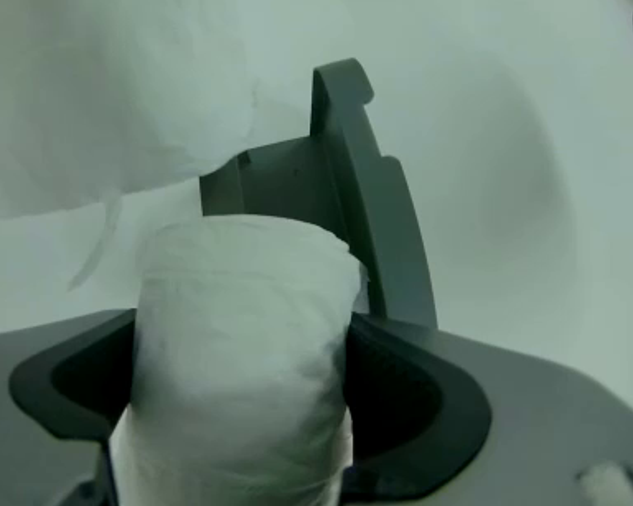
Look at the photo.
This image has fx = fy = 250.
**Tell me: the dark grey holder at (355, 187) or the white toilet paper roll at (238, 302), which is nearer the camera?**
white toilet paper roll

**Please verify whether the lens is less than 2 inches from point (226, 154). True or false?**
false

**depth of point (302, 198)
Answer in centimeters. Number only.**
19.0

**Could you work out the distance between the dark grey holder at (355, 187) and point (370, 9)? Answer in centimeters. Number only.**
24.6

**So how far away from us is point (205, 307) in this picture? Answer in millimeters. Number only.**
59

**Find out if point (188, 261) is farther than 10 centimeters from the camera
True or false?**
false

